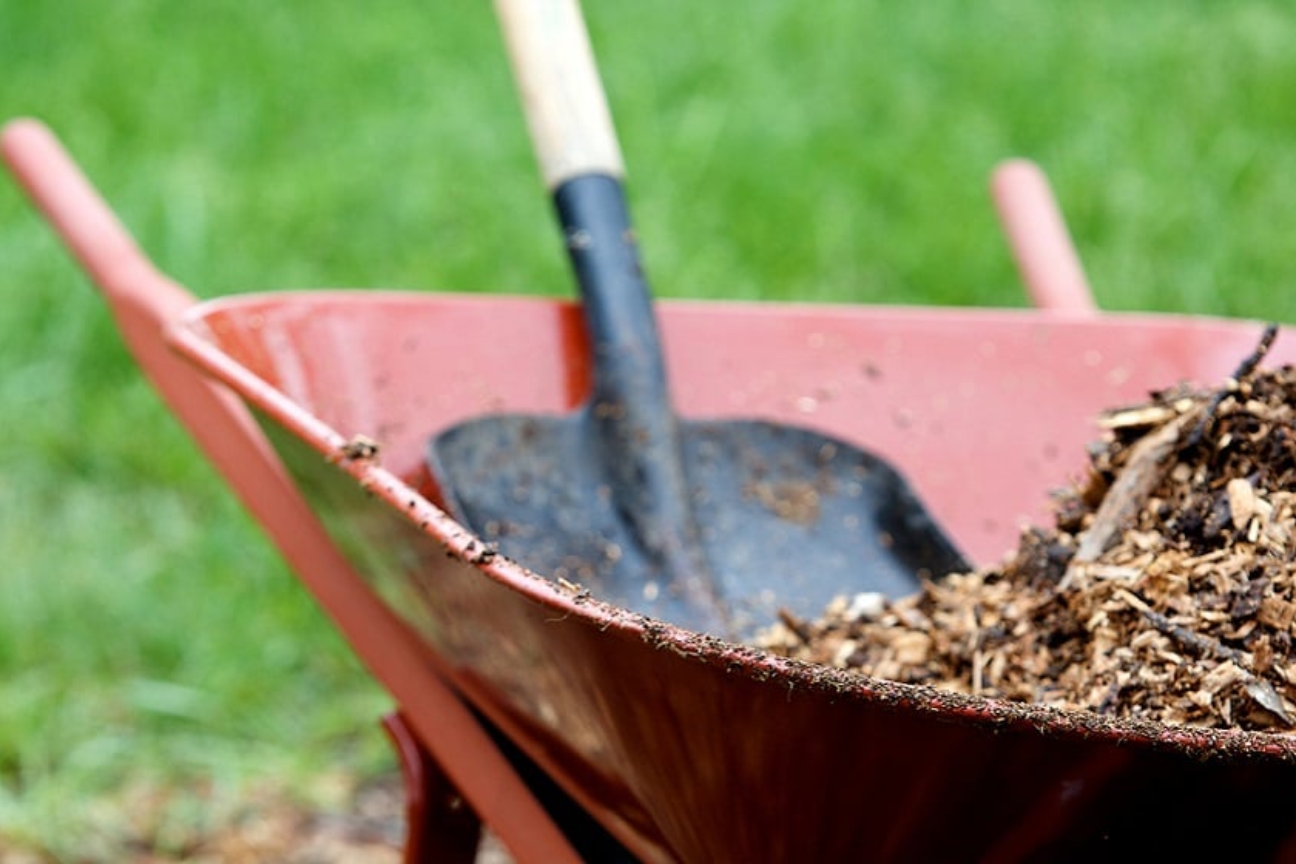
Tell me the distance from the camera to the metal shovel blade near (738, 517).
114.9 cm
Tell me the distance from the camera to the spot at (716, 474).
115.6 cm
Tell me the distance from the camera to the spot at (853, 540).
114.4 cm
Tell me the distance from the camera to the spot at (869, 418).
118.2 cm
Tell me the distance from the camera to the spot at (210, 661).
150.1 cm
